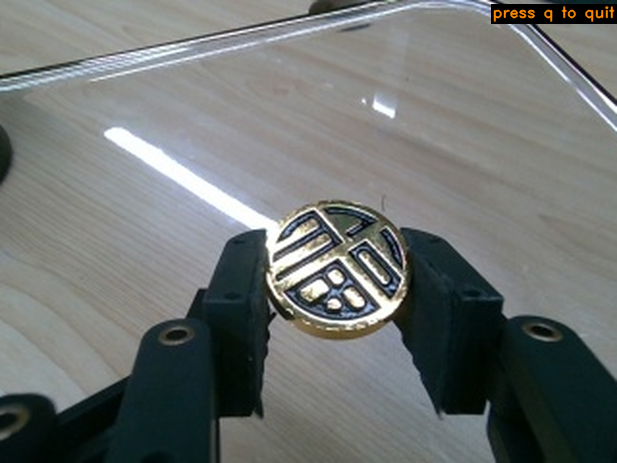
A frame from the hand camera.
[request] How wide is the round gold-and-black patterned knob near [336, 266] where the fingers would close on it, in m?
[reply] Approximately 0.030 meters
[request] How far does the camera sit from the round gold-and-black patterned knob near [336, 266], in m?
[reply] Approximately 0.092 meters
